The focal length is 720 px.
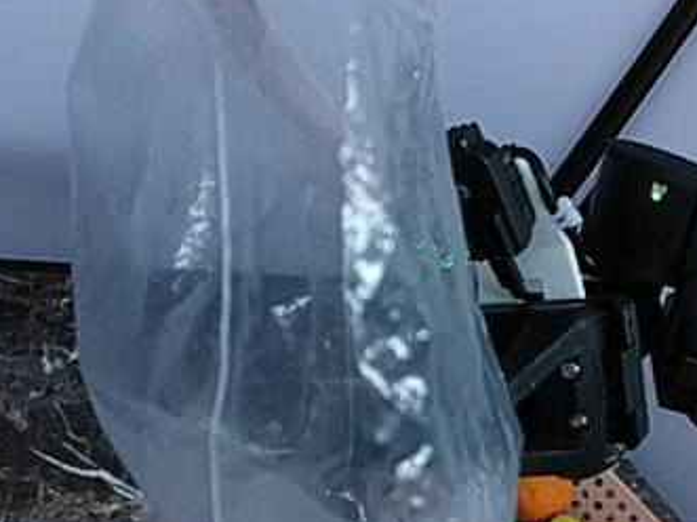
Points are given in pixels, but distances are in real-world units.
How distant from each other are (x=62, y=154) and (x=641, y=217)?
16.34 inches

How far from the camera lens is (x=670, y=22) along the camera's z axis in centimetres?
83.0

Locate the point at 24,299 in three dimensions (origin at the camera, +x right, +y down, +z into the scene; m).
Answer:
(-0.243, 0.029, 0.504)

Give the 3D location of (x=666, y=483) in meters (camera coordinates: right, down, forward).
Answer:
(0.397, 0.282, 0.821)

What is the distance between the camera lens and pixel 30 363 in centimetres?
46.3

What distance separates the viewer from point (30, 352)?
469 mm

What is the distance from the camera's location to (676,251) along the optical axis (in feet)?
1.072

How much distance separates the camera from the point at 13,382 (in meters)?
0.441

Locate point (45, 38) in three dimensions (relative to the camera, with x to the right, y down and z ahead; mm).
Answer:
(-212, -152, 455)

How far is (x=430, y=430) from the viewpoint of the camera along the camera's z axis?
108mm

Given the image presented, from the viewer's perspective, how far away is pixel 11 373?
0.446 metres

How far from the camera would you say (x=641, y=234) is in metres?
0.329

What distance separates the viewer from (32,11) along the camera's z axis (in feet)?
1.431
